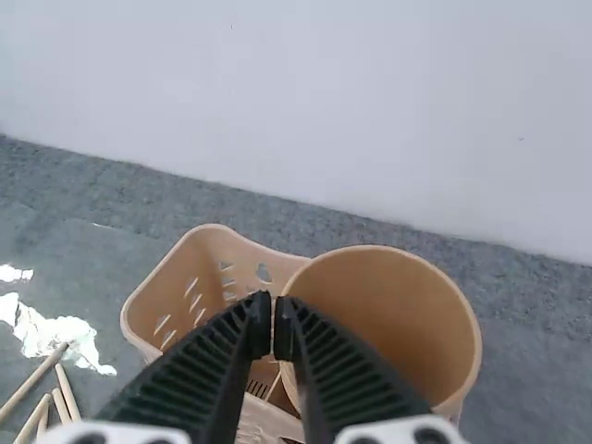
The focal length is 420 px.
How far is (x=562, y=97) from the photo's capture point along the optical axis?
31.3 centimetres

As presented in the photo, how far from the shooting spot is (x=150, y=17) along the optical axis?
0.359 metres

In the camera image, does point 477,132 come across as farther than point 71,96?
No

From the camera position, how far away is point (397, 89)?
0.343m

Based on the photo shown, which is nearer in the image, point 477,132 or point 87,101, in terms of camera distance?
point 477,132

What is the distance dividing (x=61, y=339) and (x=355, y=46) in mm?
335

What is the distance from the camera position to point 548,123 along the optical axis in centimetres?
33.0

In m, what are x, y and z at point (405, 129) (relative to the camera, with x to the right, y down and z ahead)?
(0.100, -0.076, 0.368)

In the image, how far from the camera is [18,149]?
505 millimetres

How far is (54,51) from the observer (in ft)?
1.351

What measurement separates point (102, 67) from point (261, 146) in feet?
0.564

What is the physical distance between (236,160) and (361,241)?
15.8 centimetres

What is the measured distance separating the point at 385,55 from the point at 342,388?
0.964ft

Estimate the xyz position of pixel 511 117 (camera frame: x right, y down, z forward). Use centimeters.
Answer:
(17.4, -7.9, 33.4)

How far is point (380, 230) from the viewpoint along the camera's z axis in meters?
0.426

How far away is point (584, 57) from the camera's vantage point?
0.289 metres

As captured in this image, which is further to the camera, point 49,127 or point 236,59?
point 49,127

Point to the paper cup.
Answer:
(388, 305)
